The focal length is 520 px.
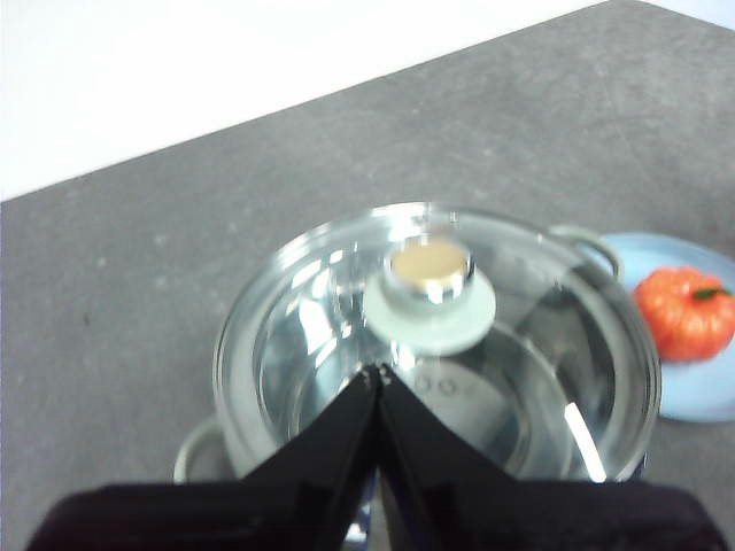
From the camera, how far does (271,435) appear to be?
0.902 feet

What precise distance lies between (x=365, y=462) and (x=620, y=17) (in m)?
1.088

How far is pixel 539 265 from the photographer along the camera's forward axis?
1.155ft

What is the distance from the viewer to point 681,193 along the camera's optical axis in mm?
593

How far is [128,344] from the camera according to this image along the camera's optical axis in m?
0.492

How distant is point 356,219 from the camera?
14.86 inches

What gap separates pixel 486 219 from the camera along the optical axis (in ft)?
1.216

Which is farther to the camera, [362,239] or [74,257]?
[74,257]

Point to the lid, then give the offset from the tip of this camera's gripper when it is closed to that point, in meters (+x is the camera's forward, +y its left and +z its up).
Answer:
[345, 333], offset (0.239, 0.022, -0.014)

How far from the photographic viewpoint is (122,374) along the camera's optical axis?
18.43 inches

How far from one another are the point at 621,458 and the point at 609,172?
1.522 feet

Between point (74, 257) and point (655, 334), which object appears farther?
point (74, 257)

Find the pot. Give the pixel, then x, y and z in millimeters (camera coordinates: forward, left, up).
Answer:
(287, 356), at (337, 57, -52)

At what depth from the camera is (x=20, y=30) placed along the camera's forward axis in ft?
1.853

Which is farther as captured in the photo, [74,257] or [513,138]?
[513,138]

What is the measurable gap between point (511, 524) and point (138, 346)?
1.638ft

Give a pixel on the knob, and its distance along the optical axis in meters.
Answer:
(430, 281), 0.251 meters

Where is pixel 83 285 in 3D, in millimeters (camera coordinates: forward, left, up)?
(555, 310, -9)

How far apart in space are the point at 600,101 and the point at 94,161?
70.4cm

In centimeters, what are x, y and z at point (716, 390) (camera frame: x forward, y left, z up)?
(41.1, -26.6, -9.0)

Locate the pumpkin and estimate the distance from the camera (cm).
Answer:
(686, 312), 40.0 cm
